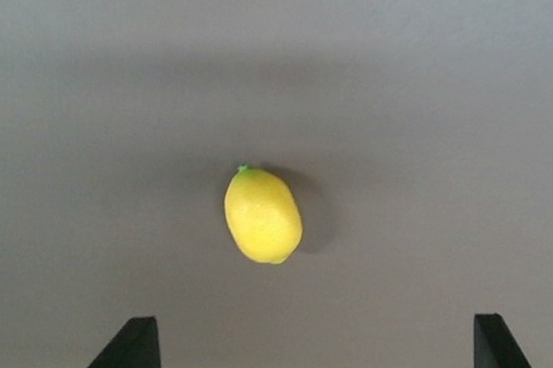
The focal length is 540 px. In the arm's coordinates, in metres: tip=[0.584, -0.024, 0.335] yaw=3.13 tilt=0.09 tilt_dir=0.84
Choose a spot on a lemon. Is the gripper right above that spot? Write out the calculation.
Lemon: pixel (261, 212)
Where the gripper would land: (359, 126)
Gap right in the image: about -0.081 m
Gap up in the image: about -0.063 m
Image right, in the arm's axes = (cos(yaw), sin(yaw)) = (cos(3.13), sin(3.13)) = (-1.000, 0.012)
Image up, in the arm's axes = (-sin(yaw), cos(yaw)) = (-0.012, -1.000)
Move = gap right * image right + gap up * image up = -0.081 * (-1.000, 0.012) + (-0.063) * (-0.012, -1.000) = (0.082, 0.062) m
Goal = tip + move = (0.584, -0.024) + (0.082, 0.062) = (0.666, 0.038) m
Length of the move = sqrt(0.082^2 + 0.062^2) = 0.103 m
Lined up (within 0.02 m)? 0.103 >= 0.02, so no
